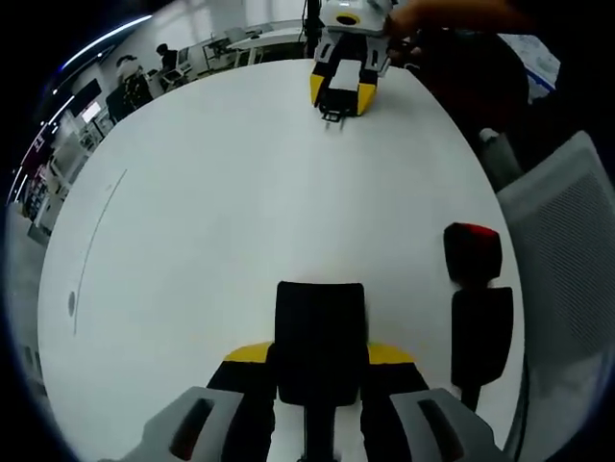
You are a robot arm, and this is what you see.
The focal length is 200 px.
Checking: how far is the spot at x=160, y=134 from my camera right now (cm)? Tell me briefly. Its depth is about 23.6 cm.
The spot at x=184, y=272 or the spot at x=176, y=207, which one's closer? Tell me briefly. It's the spot at x=184, y=272.
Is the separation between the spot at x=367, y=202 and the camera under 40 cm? Yes.
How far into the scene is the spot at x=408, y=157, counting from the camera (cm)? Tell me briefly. The depth is 19.6 cm.
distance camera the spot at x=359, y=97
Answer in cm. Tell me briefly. About 20.4 cm.
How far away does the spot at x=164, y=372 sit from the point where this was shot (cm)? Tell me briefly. Close to 10.9 cm.
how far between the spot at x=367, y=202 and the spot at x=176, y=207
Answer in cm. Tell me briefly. roughly 18.7 cm
